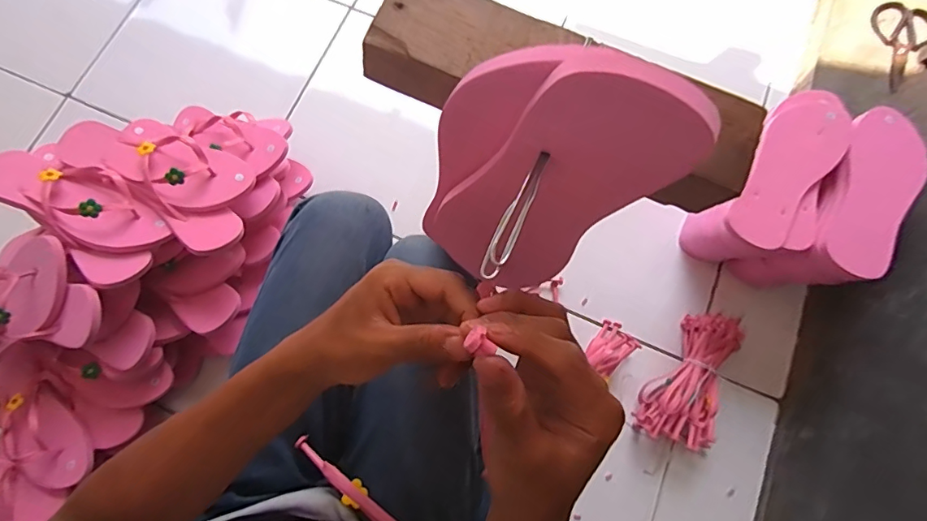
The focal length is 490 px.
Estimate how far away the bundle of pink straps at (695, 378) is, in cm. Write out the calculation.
Edges: (705, 313), (668, 440)
Real size ≈ 20.0 cm
Size in the image = sqrt((705 - 668)^2 + (440 - 313)^2) = 132 px
Distance = focal length * real size / size in the image = 490 * 20.0 / 132 = 74.2 cm
